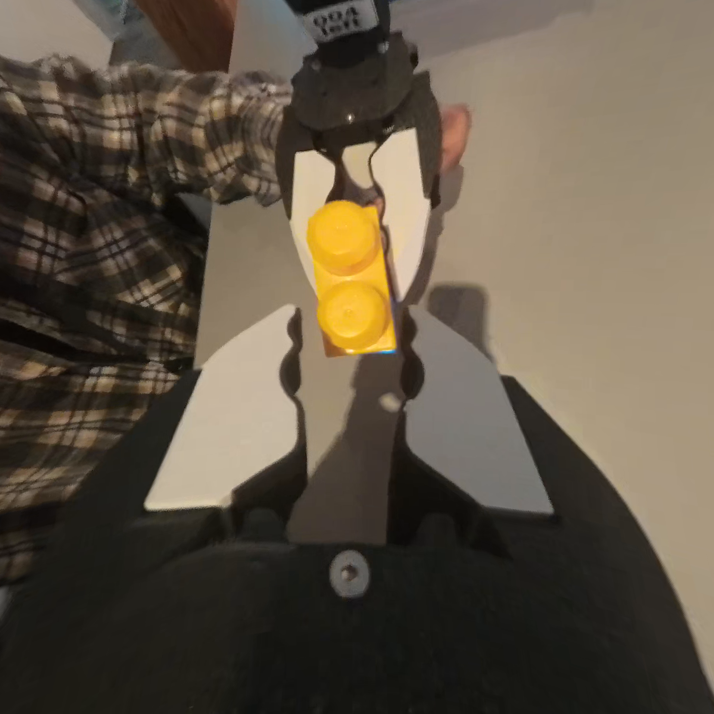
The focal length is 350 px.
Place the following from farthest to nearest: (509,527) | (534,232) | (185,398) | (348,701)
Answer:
(534,232) → (185,398) → (509,527) → (348,701)

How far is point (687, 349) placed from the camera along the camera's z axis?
247 millimetres

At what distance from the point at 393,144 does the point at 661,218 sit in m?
0.226

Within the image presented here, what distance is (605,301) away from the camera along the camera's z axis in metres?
0.266

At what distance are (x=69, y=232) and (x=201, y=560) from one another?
414mm

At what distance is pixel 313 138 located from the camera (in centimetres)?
20.0

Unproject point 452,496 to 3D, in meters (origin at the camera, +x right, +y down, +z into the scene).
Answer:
(0.018, 0.025, 0.067)

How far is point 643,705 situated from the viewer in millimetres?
42

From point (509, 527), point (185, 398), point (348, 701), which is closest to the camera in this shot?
point (348, 701)

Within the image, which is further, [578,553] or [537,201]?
[537,201]

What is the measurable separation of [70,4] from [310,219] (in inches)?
101.63

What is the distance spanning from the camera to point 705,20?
0.267 metres

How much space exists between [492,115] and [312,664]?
39.8 cm

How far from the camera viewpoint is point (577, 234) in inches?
10.92

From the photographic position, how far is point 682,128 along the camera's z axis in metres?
0.263

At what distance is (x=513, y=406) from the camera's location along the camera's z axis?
0.278 ft

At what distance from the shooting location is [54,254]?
32.4 centimetres

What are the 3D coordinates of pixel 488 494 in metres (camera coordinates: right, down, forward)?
(0.024, 0.025, 0.066)

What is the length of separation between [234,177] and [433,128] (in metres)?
0.234

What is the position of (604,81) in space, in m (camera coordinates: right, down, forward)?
(0.212, -0.238, 0.284)

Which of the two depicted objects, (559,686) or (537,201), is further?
(537,201)

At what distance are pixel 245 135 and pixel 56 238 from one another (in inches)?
8.33
